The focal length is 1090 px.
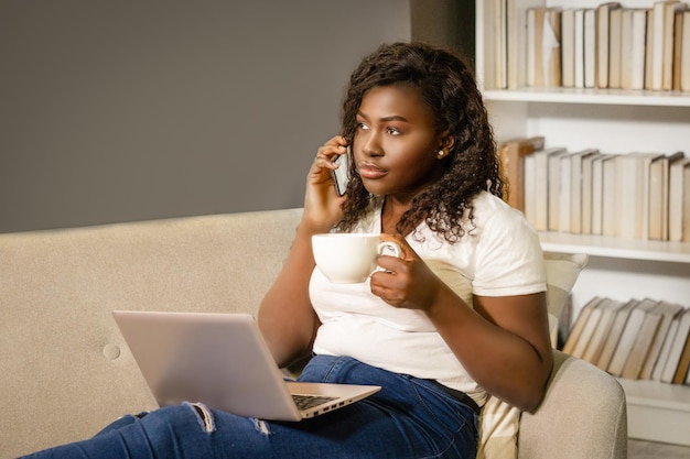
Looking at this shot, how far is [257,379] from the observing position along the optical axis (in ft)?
4.88

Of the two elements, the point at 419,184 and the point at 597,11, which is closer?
the point at 419,184

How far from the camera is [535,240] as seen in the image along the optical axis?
1.77 meters

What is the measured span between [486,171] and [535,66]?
1334 mm

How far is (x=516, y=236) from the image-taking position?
1.74 m

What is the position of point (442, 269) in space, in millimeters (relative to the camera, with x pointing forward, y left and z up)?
(1766, -158, -64)

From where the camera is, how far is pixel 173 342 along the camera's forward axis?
155cm

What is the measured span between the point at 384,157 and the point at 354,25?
114cm

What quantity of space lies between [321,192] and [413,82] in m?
0.29

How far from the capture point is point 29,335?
1771 millimetres

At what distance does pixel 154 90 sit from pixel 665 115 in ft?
5.00

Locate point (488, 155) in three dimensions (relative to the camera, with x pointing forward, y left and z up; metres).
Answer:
(1.86, -0.25, 0.13)

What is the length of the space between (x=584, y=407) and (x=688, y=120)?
1.68 meters

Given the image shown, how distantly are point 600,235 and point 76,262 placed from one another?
1.72 meters

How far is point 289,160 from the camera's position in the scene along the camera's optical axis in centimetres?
277

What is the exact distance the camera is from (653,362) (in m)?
3.05

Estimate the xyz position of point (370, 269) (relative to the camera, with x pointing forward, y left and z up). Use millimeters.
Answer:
(1564, -37, -57)

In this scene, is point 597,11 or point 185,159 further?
point 597,11

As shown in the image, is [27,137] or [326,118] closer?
[27,137]

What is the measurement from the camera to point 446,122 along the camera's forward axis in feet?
5.99

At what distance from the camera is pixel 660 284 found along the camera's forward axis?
3.21 m

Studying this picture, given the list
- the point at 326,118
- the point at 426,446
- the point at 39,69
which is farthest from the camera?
the point at 326,118

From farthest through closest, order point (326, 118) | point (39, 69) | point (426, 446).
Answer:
point (326, 118) → point (39, 69) → point (426, 446)
